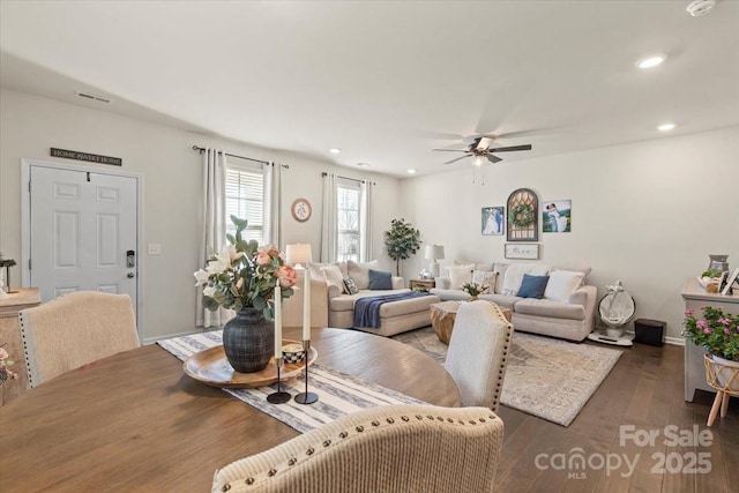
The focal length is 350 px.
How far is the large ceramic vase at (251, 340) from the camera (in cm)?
121.8
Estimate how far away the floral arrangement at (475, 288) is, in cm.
420.5
